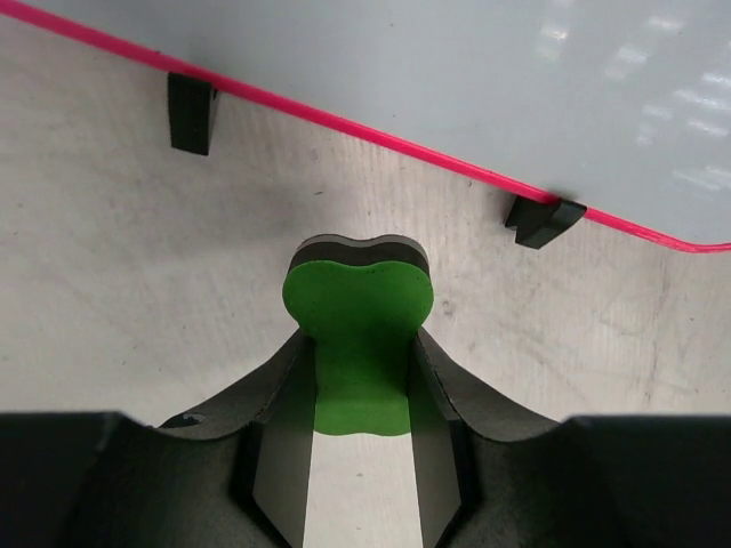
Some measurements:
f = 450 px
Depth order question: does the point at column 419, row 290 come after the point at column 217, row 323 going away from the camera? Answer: No.
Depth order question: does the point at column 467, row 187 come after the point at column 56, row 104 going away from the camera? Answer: Yes.
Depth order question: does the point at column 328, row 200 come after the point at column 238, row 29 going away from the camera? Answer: Yes.
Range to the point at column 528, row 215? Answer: Approximately 0.199 m.
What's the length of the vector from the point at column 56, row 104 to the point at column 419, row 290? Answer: It's about 0.148 m.
